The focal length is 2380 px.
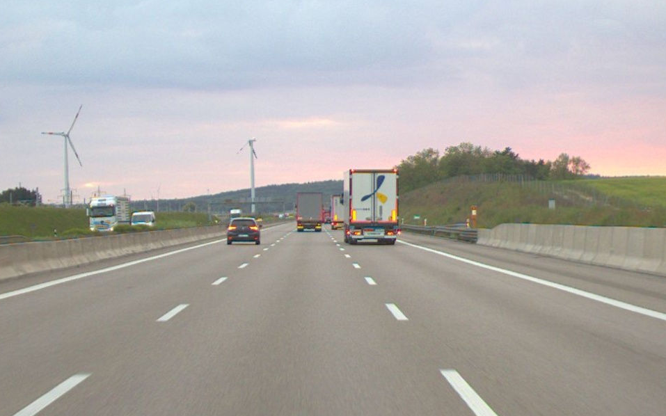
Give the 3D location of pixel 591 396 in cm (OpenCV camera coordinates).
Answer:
(222, 160, 2045)

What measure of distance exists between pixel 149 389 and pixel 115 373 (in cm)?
227

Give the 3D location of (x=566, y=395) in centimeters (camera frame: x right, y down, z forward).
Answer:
(198, 158, 2025)

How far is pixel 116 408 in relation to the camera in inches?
751

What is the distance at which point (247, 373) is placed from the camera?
23.4 meters

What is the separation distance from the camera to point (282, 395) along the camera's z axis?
2023 cm

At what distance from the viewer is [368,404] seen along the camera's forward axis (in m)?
19.3

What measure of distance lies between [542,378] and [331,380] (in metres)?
2.03

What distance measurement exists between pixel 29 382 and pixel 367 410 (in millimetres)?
4356

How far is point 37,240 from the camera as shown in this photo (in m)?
59.0

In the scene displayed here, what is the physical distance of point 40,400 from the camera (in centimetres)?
2001

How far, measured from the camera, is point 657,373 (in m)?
23.3

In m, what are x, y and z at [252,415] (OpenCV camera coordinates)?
(-0.62, 1.60, 18.48)

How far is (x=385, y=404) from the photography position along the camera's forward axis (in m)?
19.3

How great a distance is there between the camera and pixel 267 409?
62.3 ft
